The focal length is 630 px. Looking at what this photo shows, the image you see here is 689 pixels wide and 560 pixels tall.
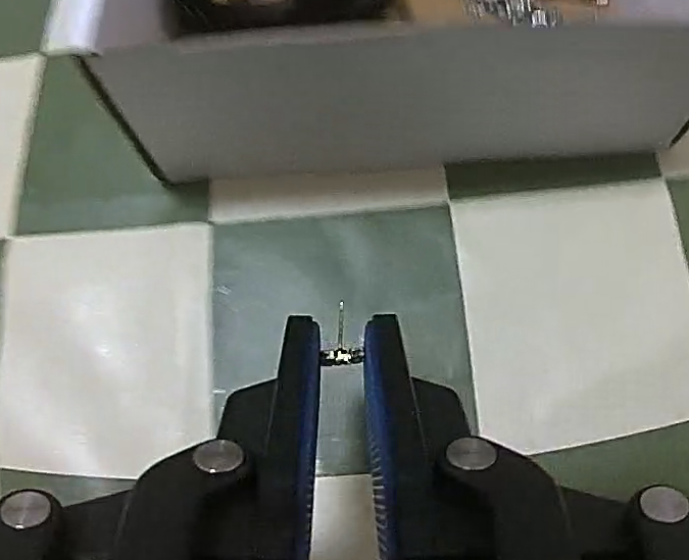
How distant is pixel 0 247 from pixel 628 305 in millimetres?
207

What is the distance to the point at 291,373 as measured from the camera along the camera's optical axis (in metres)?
0.110

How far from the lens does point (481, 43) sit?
0.135 metres

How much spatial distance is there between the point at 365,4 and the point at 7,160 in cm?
14.2

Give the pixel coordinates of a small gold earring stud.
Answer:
(340, 352)

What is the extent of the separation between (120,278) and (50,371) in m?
0.038

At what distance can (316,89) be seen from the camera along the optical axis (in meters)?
0.150

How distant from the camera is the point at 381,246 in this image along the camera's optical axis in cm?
18.9

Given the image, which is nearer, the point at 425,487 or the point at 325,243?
the point at 425,487

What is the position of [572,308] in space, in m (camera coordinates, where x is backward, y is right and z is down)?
(-0.179, 0.068, 0.010)

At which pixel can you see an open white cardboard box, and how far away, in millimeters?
(414, 100), 157 millimeters

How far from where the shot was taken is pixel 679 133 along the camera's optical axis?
182mm

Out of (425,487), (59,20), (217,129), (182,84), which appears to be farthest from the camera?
(59,20)

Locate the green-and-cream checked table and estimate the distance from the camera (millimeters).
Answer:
(557, 273), 183 millimeters

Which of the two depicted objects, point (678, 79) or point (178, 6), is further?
point (178, 6)

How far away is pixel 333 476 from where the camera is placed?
17.0 centimetres

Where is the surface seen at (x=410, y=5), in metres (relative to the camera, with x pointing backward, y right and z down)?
(-0.213, 0.025, -0.100)

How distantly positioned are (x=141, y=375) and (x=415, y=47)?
0.122 metres

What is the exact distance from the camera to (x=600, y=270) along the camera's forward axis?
0.597 feet

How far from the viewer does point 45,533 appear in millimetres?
71
